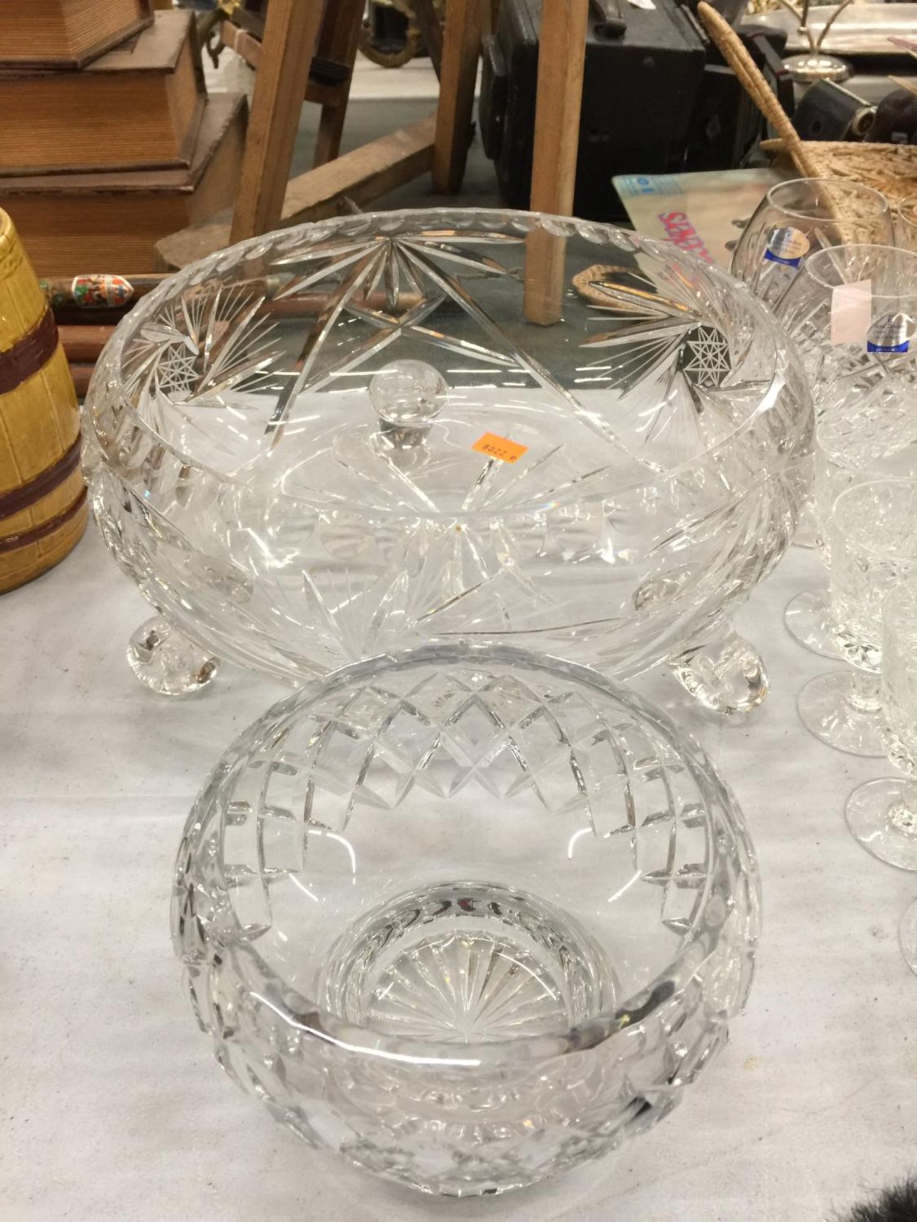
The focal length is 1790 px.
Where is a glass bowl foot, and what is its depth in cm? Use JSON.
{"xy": [723, 673], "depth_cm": 63.4}
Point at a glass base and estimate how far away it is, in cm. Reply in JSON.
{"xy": [466, 968], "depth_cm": 55.5}
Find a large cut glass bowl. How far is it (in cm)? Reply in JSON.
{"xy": [402, 468], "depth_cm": 70.3}
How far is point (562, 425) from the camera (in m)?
0.711
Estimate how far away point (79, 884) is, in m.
0.585
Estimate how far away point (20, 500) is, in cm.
65.0
